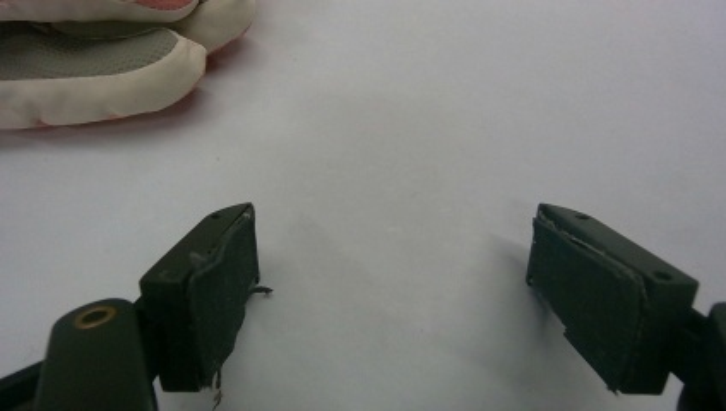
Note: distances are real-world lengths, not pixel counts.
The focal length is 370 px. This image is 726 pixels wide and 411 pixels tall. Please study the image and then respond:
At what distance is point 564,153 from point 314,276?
0.321 feet

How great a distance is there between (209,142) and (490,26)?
12.7 centimetres

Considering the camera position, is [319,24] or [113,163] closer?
[113,163]

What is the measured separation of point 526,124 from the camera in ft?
0.453

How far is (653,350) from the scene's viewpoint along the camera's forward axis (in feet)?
0.204

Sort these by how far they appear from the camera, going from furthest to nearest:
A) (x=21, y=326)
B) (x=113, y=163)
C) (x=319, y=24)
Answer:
1. (x=319, y=24)
2. (x=113, y=163)
3. (x=21, y=326)

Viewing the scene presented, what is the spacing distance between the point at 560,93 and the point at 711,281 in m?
0.080

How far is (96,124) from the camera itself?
0.444ft

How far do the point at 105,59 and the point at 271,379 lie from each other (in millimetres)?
115

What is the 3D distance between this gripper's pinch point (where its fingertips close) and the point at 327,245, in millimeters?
21

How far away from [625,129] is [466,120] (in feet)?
0.195

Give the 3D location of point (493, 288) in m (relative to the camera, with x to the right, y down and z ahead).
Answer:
(0.040, 0.025, 0.112)

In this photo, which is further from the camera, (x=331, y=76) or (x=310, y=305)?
(x=331, y=76)

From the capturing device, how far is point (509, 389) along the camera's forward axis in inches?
3.93

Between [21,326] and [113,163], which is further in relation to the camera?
[113,163]

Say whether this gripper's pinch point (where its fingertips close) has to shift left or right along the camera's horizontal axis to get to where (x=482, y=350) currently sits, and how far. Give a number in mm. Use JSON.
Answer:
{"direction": "right", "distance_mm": 25}

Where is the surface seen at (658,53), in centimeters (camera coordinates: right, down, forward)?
(12.4, -6.3, 15.5)

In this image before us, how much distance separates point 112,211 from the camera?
0.119m

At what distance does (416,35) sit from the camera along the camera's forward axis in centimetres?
15.9

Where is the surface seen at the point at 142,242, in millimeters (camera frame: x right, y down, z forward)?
(-68, 12, 114)

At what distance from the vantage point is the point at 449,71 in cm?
15.0

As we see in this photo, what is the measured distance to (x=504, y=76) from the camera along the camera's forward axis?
14.9 cm

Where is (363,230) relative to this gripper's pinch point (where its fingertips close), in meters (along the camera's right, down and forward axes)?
(-0.008, 0.001, 0.006)

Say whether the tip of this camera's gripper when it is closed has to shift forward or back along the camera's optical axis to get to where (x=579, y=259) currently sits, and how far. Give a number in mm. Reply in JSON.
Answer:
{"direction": "back", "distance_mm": 37}

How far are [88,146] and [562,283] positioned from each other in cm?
15.3

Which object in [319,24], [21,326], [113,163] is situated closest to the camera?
[21,326]

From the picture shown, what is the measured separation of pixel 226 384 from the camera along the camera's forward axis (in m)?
0.097
